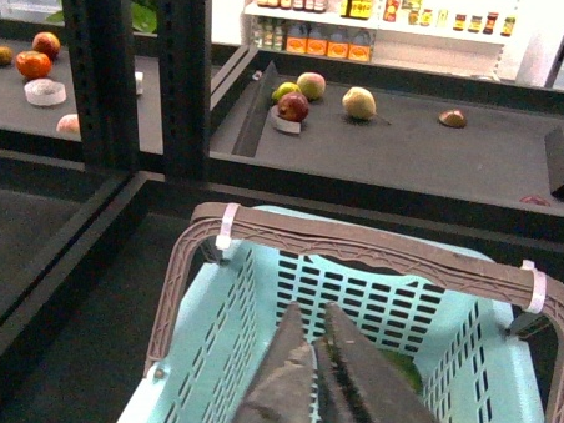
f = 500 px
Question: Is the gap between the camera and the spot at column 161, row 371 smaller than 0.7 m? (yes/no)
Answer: yes

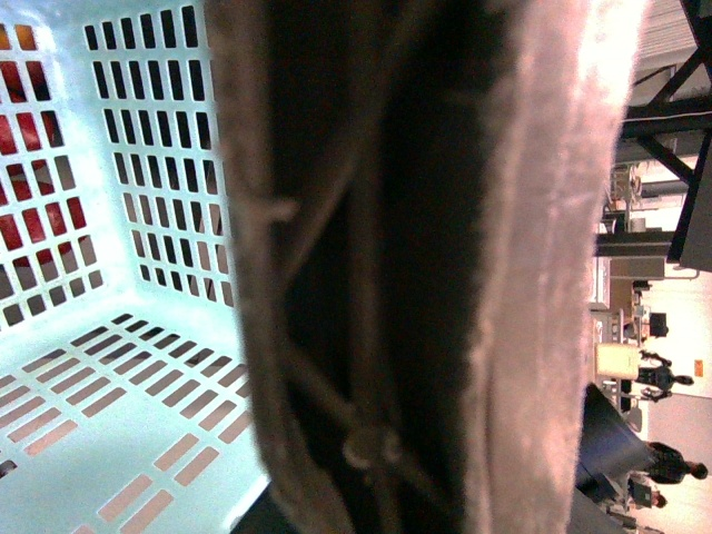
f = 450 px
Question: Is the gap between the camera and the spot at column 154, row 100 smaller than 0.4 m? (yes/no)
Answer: yes

